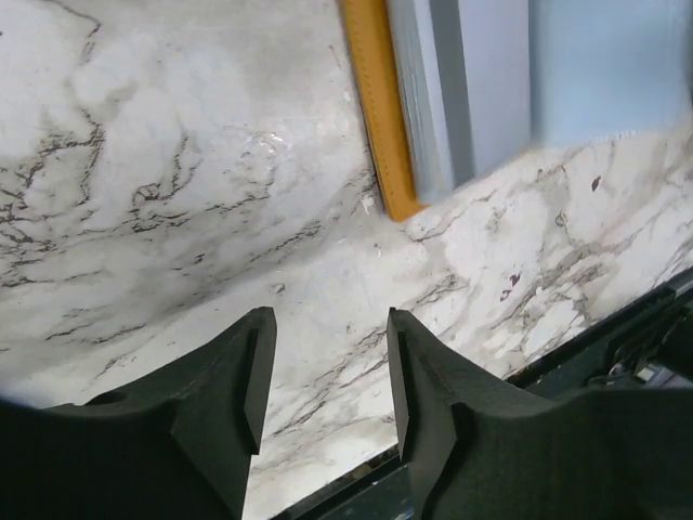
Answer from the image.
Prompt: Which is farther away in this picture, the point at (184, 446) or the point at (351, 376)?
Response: The point at (351, 376).

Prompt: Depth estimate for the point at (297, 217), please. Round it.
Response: 17 cm.

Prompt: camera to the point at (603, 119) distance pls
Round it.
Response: 19 cm.

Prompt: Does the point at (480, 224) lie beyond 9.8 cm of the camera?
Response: Yes.

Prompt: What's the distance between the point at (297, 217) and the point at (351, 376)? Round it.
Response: 10 cm.

